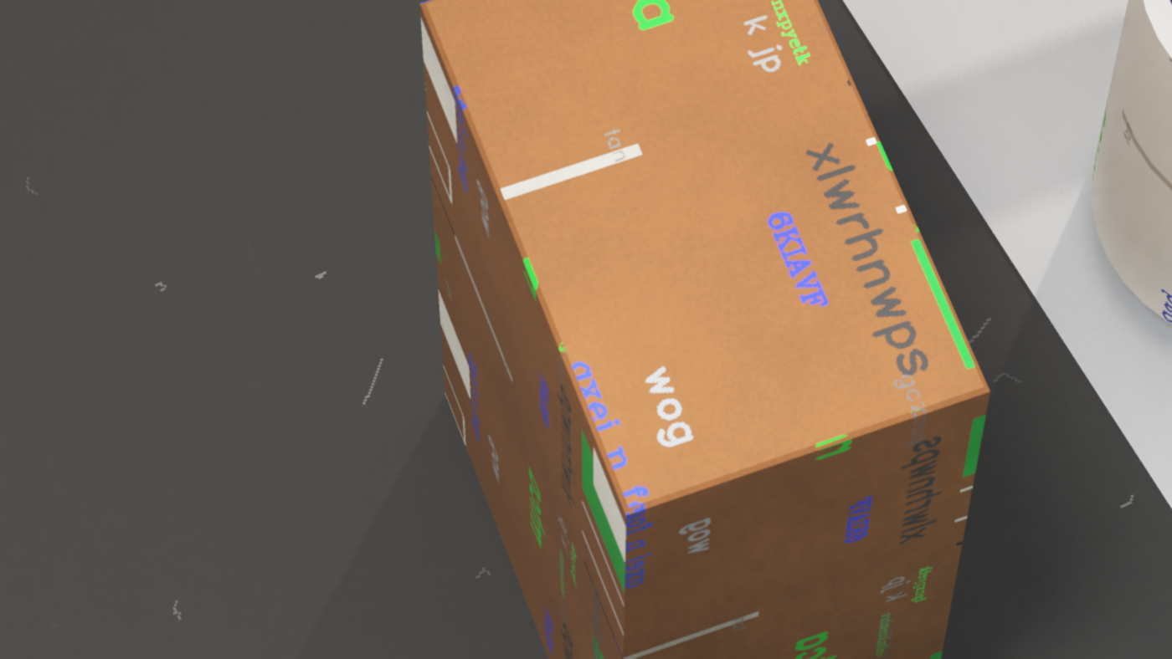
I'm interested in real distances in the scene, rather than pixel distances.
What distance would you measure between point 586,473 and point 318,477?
0.160 meters

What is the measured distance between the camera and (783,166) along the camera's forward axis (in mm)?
813

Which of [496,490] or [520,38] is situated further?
[496,490]

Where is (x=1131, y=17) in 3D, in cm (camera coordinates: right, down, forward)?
(10.1, -5.8, 91.3)

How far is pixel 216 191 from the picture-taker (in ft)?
3.260

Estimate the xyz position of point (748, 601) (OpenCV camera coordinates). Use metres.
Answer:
(0.028, 0.047, 0.844)

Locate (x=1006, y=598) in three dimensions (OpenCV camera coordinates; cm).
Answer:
(8.2, 5.2, 95.7)

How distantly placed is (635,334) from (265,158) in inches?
8.36

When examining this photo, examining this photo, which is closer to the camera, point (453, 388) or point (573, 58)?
point (573, 58)

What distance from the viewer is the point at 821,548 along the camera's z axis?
2.734 ft

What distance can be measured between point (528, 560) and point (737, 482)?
144 mm

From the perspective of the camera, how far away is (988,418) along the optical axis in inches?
38.30

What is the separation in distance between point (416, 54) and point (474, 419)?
0.099m

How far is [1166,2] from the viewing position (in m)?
0.894

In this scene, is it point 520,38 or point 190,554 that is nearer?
point 520,38

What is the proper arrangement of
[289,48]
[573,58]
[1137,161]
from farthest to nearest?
[289,48] > [1137,161] > [573,58]

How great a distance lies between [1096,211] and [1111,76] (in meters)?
0.037

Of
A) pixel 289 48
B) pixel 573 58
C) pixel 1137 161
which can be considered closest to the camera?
pixel 573 58

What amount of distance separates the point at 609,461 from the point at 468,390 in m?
0.147

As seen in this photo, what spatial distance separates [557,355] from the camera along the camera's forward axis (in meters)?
0.804

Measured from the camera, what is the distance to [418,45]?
1.008 m

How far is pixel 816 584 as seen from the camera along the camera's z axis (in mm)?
848

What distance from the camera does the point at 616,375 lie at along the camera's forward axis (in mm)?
797
